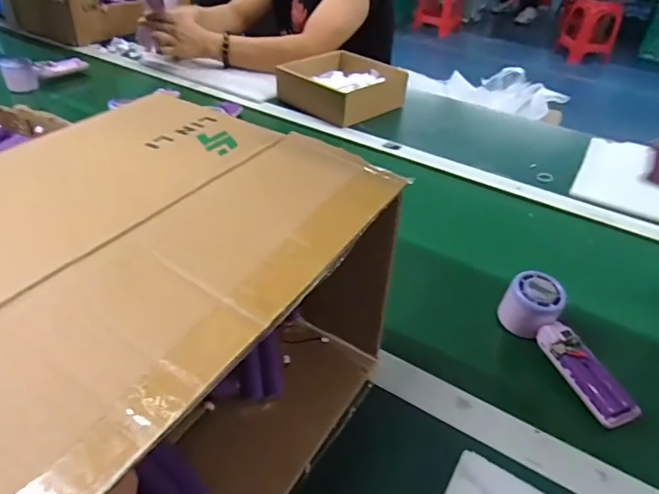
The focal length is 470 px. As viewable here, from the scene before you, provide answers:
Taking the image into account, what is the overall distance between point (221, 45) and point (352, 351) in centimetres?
86.6

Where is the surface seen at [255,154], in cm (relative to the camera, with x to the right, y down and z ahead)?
(-5.5, -6.9, 35.3)

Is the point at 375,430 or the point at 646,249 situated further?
the point at 646,249

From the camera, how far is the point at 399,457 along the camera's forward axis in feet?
1.300

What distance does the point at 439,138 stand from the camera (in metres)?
0.897

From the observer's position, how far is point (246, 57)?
108.6 centimetres

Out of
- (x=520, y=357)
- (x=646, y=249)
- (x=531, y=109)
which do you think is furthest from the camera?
(x=531, y=109)

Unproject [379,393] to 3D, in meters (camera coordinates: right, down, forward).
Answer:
(0.048, 0.140, 0.453)

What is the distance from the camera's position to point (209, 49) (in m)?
1.086

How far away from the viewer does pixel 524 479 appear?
38.7 cm

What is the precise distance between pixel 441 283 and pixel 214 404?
1.083 feet

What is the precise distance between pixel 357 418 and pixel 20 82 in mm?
990

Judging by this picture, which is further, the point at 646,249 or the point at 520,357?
the point at 646,249

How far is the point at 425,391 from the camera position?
45.6 centimetres

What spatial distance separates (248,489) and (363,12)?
107.6 centimetres

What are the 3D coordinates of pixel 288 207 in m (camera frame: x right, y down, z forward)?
(-0.027, -0.026, 0.315)

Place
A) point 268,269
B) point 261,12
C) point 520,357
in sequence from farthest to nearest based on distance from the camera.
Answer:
point 261,12, point 520,357, point 268,269

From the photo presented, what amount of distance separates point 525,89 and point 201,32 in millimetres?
1365

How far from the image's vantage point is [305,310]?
519 mm

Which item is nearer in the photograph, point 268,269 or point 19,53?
point 268,269

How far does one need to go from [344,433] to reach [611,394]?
0.257 metres

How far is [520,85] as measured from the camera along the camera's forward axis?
1908 mm

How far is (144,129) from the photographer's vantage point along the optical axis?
1.208 ft
